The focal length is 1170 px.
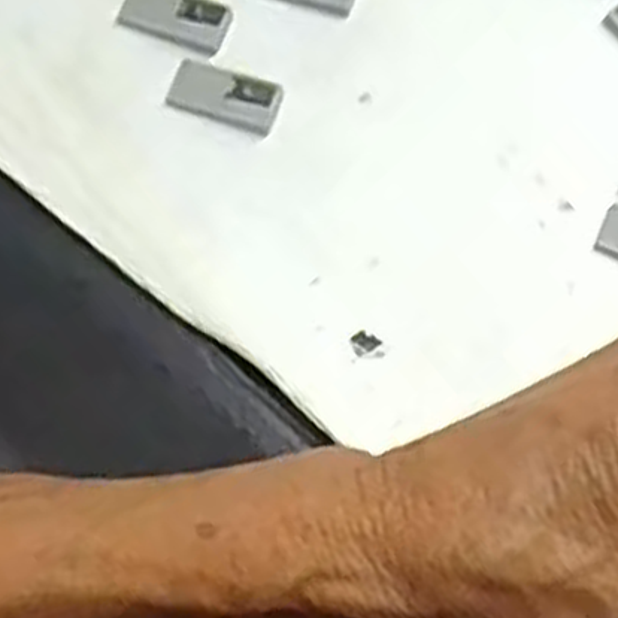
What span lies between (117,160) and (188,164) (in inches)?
0.70

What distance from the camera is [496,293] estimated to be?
293 mm

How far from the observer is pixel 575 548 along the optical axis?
201 millimetres

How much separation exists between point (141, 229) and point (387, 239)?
0.062 metres

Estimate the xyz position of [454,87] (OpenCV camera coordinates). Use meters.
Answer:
(0.039, -0.059, 0.308)

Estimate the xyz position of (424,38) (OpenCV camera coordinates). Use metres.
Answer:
(0.031, -0.073, 0.312)

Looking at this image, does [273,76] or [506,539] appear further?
[273,76]

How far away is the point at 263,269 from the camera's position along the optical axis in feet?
0.952

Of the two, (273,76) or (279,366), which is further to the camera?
(273,76)

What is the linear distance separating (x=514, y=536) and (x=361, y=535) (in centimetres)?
2.8

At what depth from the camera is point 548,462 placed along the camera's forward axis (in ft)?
0.668

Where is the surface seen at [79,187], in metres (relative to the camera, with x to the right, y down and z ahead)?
(-0.056, -0.030, 0.289)

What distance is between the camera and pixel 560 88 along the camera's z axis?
1.010ft

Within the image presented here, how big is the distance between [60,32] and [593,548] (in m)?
0.196

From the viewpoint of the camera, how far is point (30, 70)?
0.998ft

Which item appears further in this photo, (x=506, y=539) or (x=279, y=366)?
(x=279, y=366)

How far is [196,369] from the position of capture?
10.93 inches

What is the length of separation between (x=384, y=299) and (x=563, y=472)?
0.099m

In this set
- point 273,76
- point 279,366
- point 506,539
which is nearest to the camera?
point 506,539

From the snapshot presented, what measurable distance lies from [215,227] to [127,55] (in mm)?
56

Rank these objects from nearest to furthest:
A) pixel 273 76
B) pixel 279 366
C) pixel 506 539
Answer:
pixel 506 539
pixel 279 366
pixel 273 76

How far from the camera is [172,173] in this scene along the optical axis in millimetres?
296

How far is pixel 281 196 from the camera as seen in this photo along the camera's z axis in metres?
0.299
